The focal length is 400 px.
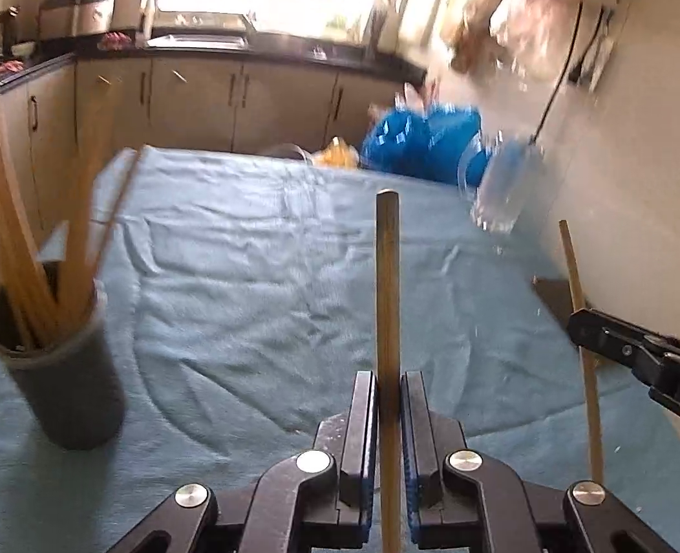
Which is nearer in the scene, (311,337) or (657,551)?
(657,551)

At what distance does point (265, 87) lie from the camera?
54.29 inches

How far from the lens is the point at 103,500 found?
0.614ft

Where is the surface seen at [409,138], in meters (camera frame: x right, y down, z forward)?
(0.153, -0.315, 0.859)

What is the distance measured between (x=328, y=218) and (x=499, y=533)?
483 millimetres

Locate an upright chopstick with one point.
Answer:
[388, 301]

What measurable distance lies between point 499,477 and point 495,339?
350 mm

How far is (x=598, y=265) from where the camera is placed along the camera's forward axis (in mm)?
594

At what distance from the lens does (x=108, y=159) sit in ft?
4.714

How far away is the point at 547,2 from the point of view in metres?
0.596

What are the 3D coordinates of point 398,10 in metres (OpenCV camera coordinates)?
(0.236, -1.257, 1.556)

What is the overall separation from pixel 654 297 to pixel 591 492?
23.50 inches

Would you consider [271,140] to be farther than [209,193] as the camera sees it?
Yes

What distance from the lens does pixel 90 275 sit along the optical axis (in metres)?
0.202

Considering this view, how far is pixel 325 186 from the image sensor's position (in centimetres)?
59.6

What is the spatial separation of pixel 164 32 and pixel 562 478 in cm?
214.7

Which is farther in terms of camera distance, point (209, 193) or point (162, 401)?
point (209, 193)

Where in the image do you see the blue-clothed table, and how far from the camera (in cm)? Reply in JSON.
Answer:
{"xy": [238, 301], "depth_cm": 36.3}

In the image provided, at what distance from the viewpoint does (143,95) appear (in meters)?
1.306
